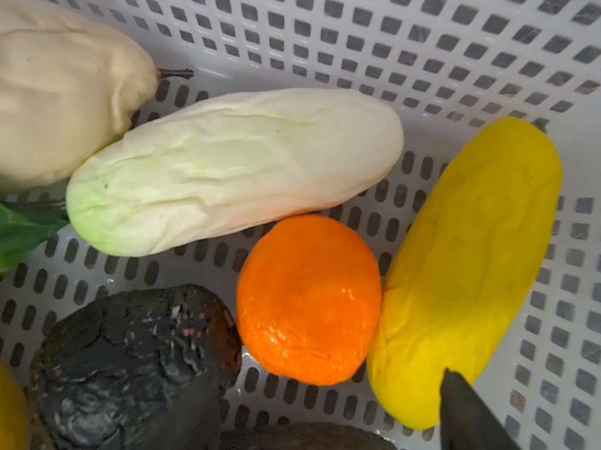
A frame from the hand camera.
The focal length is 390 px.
Comparing the dark wrinkled avocado at (132, 369) with the point at (289, 425), the nearer to the camera is the dark wrinkled avocado at (132, 369).
Between the point at (536, 393) and the dark wrinkled avocado at (132, 369), the distance is 0.16 m.
Along the camera's viewing axis, the point at (130, 146) is 0.15 m out.
The z-distance from the camera to the point at (263, 281) is 0.15 m.
The point at (274, 418) lies at roughly 0.20 m from the camera.
